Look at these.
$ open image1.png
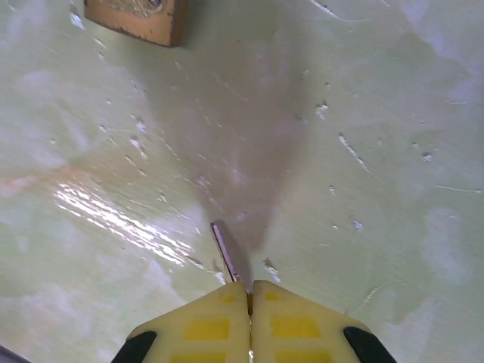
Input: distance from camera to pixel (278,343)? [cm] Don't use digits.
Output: Six centimetres
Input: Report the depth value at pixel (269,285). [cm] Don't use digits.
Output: Nine centimetres
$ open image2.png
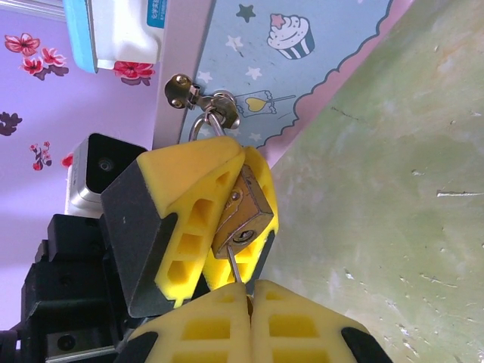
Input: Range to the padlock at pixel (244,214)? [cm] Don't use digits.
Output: Eleven centimetres
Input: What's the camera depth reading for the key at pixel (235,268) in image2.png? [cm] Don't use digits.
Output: Eleven centimetres
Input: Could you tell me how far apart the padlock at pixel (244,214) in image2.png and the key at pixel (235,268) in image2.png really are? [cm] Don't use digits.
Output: Two centimetres
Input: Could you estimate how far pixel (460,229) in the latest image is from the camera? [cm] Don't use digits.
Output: Twelve centimetres
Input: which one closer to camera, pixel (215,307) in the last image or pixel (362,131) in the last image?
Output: Pixel (215,307) in the last image
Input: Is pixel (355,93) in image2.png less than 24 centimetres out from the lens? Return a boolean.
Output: True
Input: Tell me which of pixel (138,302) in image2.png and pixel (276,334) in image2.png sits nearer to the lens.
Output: Pixel (276,334) in image2.png
